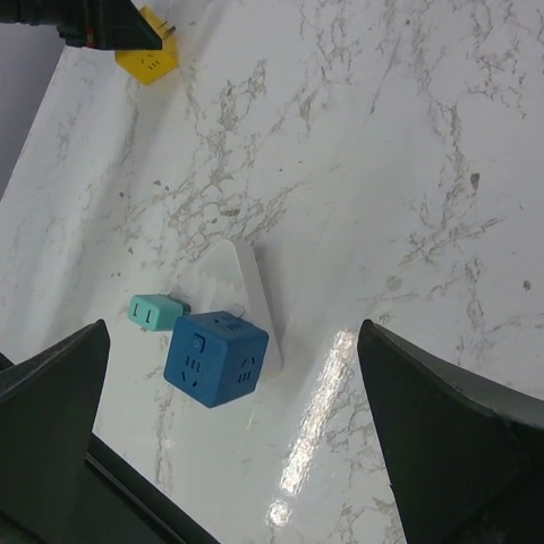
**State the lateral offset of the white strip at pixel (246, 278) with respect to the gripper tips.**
Roughly 1 cm right for the white strip at pixel (246, 278).

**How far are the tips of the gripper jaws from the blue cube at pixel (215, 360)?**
It measures 20 cm.

